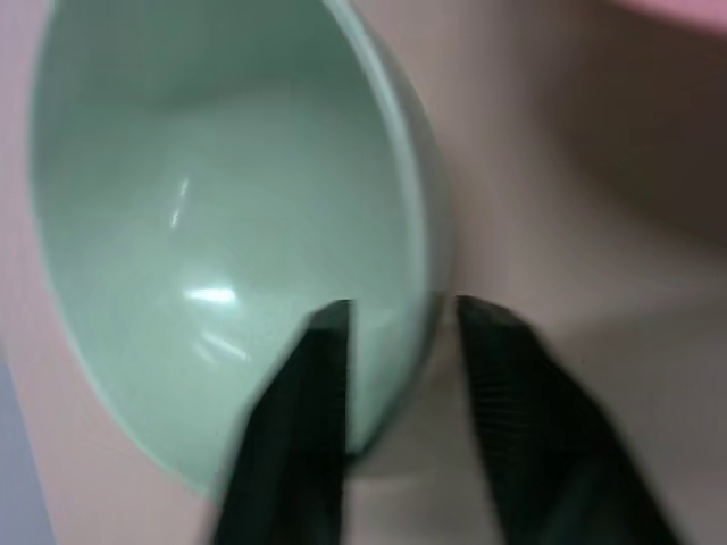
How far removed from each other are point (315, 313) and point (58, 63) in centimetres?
10.2

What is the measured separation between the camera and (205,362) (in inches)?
5.87

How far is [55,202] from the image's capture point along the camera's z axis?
139mm

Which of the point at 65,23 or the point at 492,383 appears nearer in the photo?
the point at 492,383

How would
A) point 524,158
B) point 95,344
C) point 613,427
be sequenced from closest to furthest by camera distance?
point 613,427, point 524,158, point 95,344

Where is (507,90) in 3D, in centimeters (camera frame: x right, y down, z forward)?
(3.4, -4.3, 10.4)

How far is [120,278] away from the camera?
151 mm

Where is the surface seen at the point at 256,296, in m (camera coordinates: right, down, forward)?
(-0.037, 0.008, 0.154)

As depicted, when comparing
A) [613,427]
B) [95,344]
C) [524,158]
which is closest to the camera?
[613,427]

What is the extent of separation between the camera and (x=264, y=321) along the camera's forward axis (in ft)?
0.499

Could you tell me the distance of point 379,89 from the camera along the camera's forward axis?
0.227 feet

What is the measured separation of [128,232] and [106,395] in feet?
0.178

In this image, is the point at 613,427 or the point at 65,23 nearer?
the point at 613,427

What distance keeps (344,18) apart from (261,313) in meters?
0.104

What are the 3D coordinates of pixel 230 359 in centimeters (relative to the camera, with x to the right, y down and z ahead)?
(-4.5, 2.9, 15.0)

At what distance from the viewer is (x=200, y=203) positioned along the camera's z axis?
15.6 cm

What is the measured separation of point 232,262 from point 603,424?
12.5 centimetres

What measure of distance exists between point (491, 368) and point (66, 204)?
13.9cm

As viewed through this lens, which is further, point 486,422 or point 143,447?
point 143,447

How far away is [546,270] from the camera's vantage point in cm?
10.4

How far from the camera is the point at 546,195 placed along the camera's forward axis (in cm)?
10.3

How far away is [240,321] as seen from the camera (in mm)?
154

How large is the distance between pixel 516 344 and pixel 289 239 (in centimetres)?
9.2
